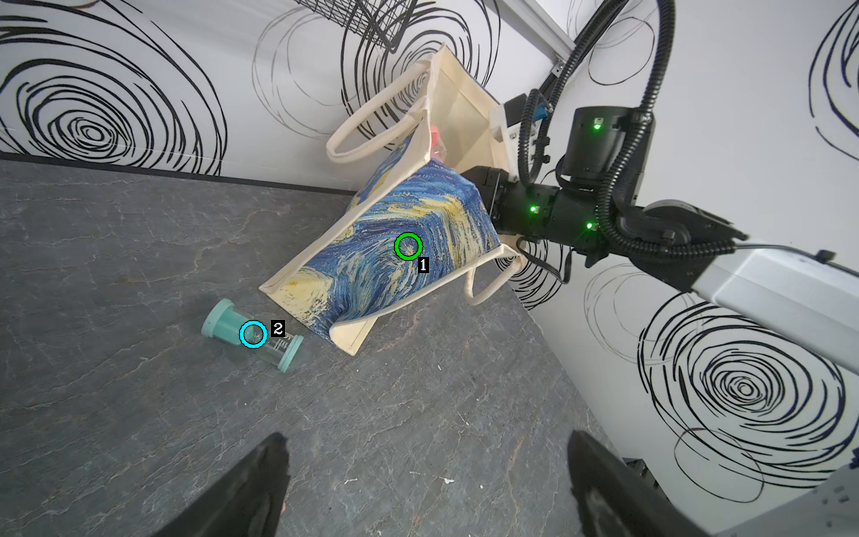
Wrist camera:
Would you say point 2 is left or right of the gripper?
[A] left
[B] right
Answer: [A]
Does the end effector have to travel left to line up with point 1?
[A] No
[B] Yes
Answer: [B]
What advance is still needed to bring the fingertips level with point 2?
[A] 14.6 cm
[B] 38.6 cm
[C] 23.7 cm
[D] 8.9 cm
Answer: [C]
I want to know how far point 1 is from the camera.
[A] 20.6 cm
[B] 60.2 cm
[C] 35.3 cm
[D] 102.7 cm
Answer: [C]
